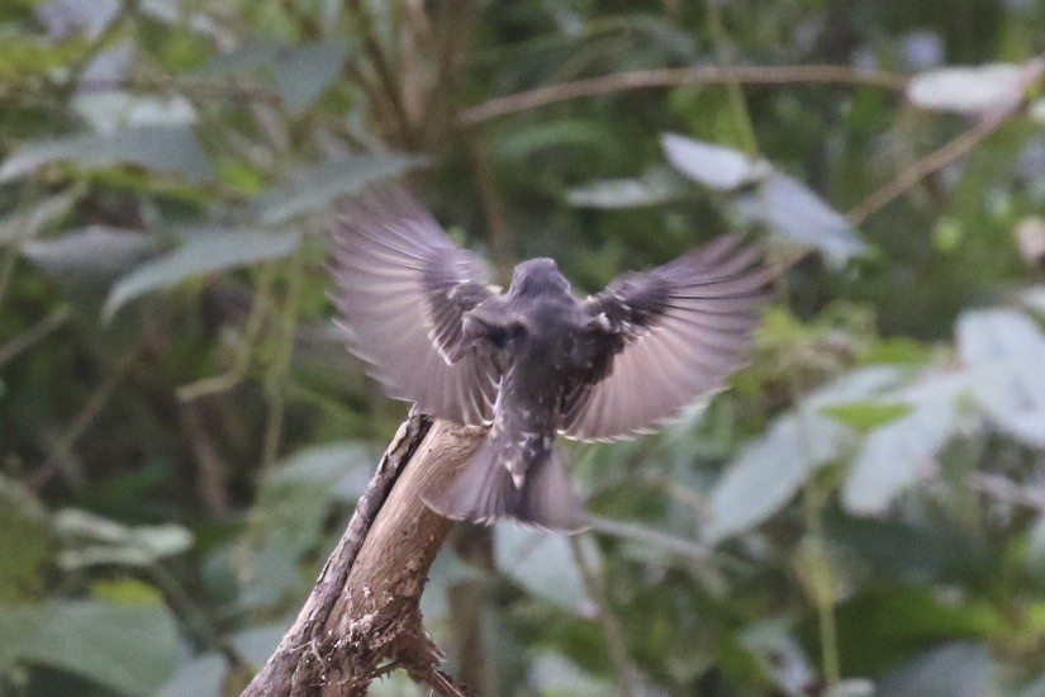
Looking through the camera, the thin twig at (678, 80) is about 1.224 m away.
In this image, the depth of the spot at (511, 511) is roughly 0.828 m.
As far as I can tell, the green leaf at (787, 455) is 1.184 m from the camera.
In camera coordinates, the bird has a depth of 0.894 m.
From the lens, the spot at (633, 411) is about 0.927 m away.
The estimated depth of the spot at (470, 598) from the camera is 1.251 m.
The range from the camera to the spot at (811, 283) is 1.511 m.
